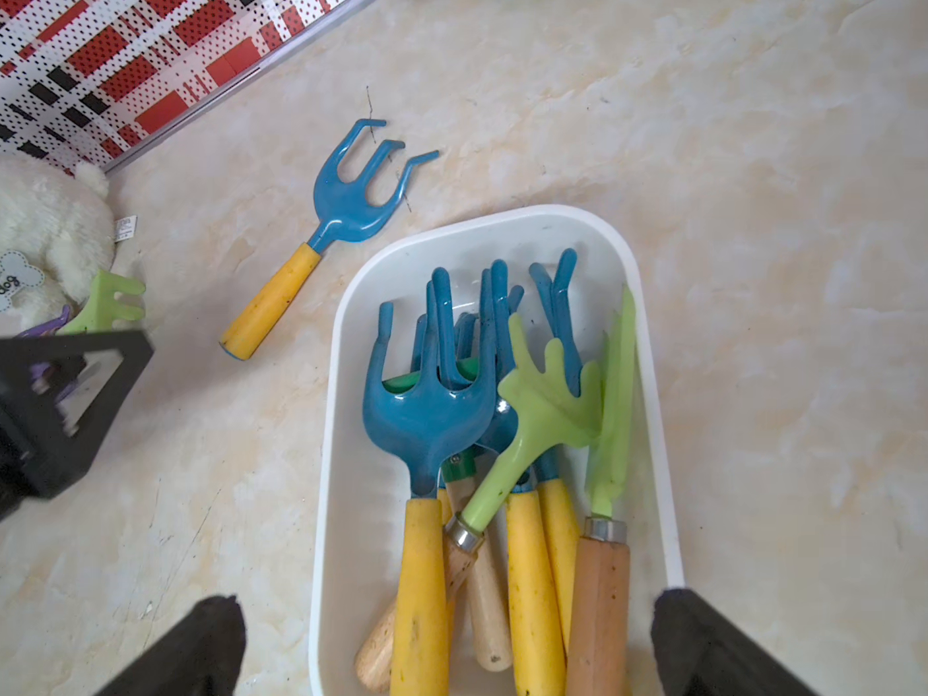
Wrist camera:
[request] For the plain white plastic storage box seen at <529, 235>, what's the left/right correction for the gripper?
1) left: 4 centimeters
2) right: 4 centimeters
[reply] 2)
[request] After going 15 centimeters forward, am I still short of the wooden handle seen at <599, 615>?
1) No
2) Yes
[reply] 1)
[request] What is the vertical displacement of the plain white plastic storage box from the gripper axis in the gripper's frame?
1) down: 4 centimeters
2) up: 4 centimeters
[reply] 2)
